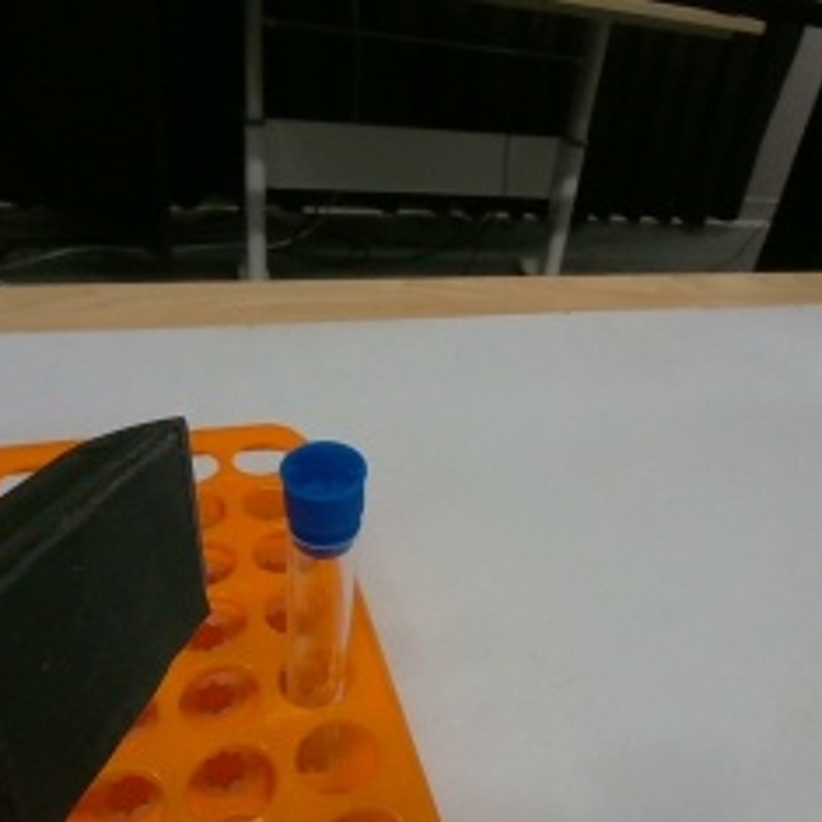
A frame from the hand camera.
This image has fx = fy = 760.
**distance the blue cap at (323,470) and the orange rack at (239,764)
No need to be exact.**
8 cm

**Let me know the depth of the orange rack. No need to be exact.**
17 cm

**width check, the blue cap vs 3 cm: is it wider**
Nope

